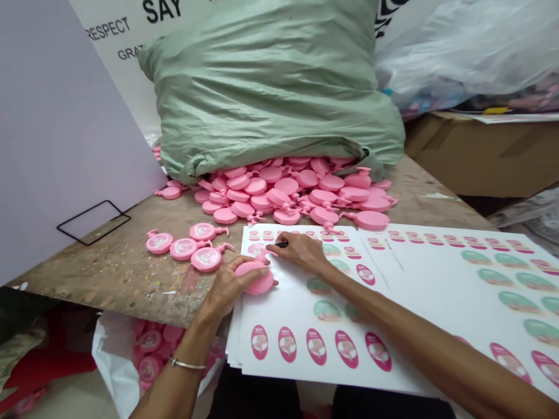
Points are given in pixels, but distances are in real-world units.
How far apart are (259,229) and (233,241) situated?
0.077 m

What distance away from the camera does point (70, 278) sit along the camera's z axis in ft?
0.989

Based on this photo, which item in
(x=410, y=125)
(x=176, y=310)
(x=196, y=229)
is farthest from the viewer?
(x=410, y=125)

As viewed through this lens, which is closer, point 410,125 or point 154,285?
point 154,285

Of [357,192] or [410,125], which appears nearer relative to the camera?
[357,192]

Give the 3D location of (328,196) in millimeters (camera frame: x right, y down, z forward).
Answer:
(122, -45, 536)

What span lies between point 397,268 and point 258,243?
0.268 meters

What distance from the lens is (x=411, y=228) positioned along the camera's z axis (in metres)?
0.518

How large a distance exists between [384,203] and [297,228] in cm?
25.0

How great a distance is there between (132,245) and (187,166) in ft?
1.045

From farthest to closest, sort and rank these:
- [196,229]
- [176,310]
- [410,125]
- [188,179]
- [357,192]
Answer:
[410,125]
[357,192]
[188,179]
[196,229]
[176,310]

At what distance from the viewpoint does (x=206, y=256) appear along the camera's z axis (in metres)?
0.365

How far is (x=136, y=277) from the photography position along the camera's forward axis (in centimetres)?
32.7

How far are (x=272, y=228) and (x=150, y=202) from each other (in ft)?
1.416

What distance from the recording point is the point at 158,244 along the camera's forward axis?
37.4cm

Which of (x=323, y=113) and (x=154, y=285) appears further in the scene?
(x=323, y=113)

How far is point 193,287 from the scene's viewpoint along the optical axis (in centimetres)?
33.1

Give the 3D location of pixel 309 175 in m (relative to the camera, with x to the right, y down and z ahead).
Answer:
(0.079, -0.127, 0.551)

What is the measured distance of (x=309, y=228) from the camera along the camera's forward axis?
1.614 ft

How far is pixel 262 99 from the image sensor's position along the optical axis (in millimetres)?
481

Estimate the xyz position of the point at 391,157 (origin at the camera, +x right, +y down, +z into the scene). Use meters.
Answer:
(0.292, -0.189, 0.599)

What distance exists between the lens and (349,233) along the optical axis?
0.486m

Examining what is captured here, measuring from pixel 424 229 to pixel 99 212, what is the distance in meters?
0.838
